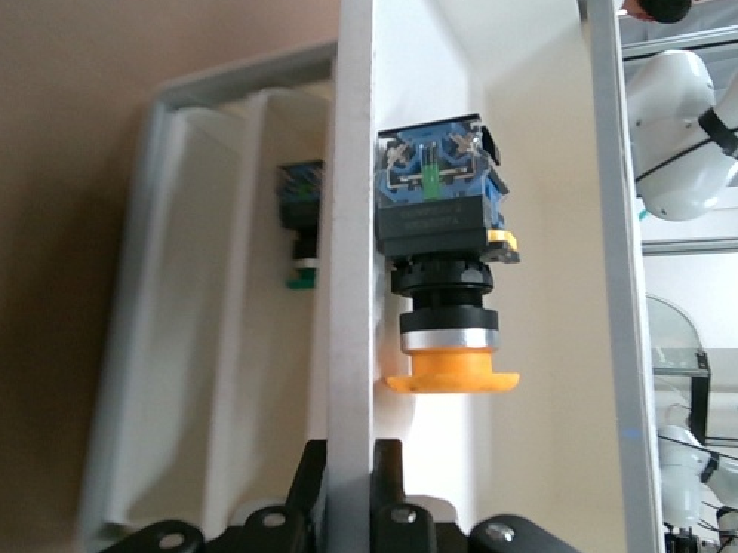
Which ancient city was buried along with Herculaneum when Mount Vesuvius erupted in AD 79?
Pompeii was buried in the eruption.
Please tell me the depth of the surface at x=221, y=401 as seen from the camera. Reply in plain English.
The surface at x=221, y=401 sits about 0.301 m away.
Compare the surface at x=14, y=70 with the button at x=445, y=266: which one is closer to the camera? Reply in plain English.
The button at x=445, y=266, by the look of it.
So how far away from us is the surface at x=609, y=110 in this picture? Reply in plain English.
0.237 m, roughly.
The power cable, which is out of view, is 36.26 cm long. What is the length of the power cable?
The power cable is 36.26 cm long.
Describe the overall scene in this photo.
A black gripper reaches towards pale bins with dividing walls, which hold push-button switch parts. The bins sit beside a brown surface, and white robot arms can be seen in the background on the right.
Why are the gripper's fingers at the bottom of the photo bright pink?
The gripper's fingers aren't pink; they are black.
How far is the surface at x=529, y=338 from me, looking through this camera? Reply in plain English.
Estimated at 0.273 m.
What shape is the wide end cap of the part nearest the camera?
Round and flared, like a mushroom
